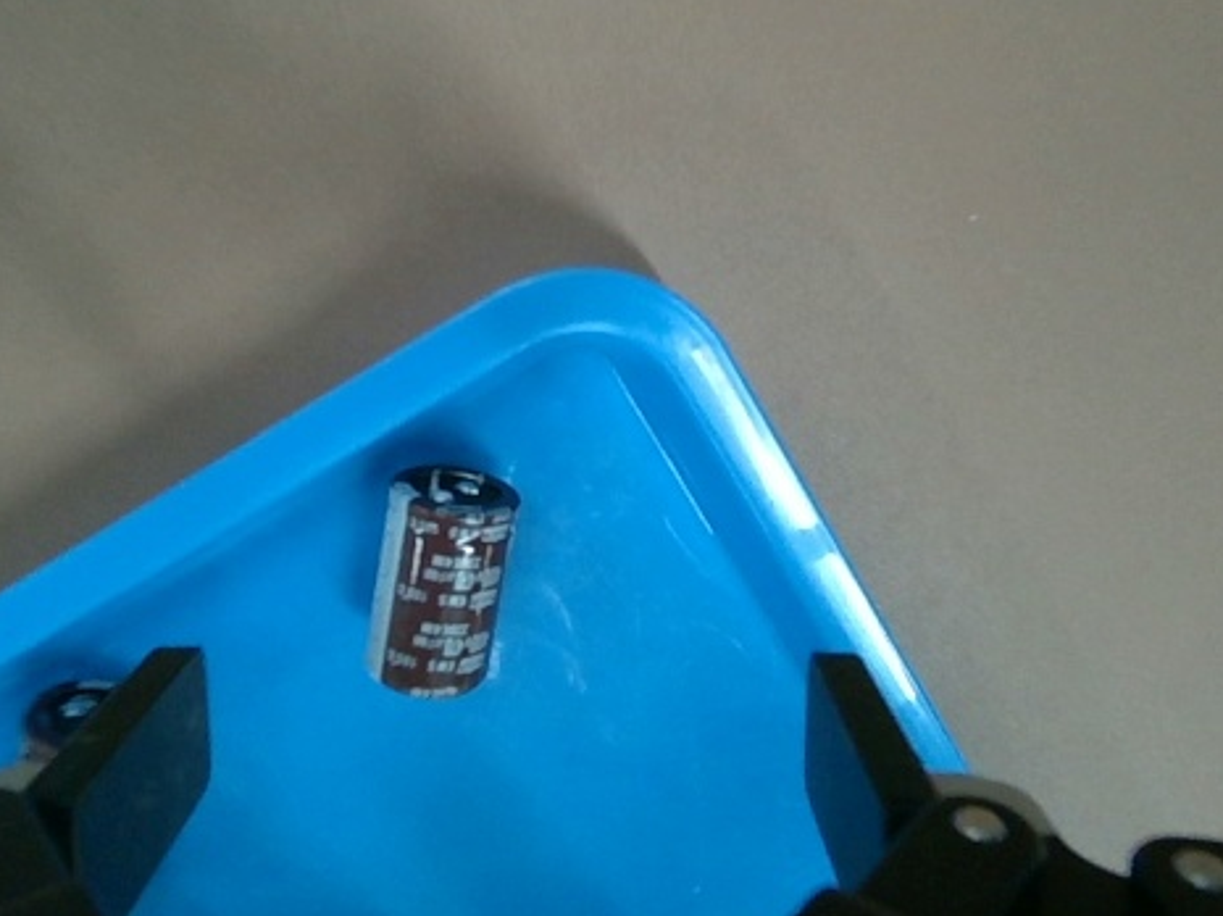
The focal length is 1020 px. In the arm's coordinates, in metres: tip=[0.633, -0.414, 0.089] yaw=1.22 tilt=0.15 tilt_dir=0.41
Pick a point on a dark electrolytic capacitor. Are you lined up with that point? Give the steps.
Dark electrolytic capacitor: pixel (448, 514)
Where the gripper would land: (495, 549)
Gap right in the picture ≈ -0.010 m
Gap up in the picture ≈ 0.009 m
Picture right, in the arm's axes = (cos(yaw), sin(yaw)) = (cos(1.22), sin(1.22)) = (0.344, 0.939)
Picture up, in the arm's axes = (-sin(yaw), cos(yaw)) = (-0.939, 0.344)
Move = gap right * picture right + gap up * picture up = -0.010 * (0.344, 0.939) + 0.009 * (-0.939, 0.344) = (-0.012, -0.006) m
Target = tip + move = (0.633, -0.414) + (-0.012, -0.006) = (0.621, -0.420) m
Distance to move = sqrt((-0.012)^2 + (-0.006)^2) = 0.013 m
Lined up (within 0.02 m)? 0.013 < 0.02, so yes
